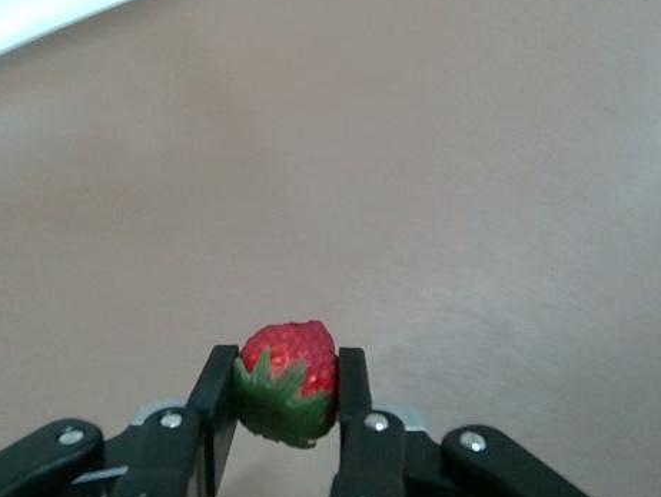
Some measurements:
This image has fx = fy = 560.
- the strawberry real width: 2.6 cm
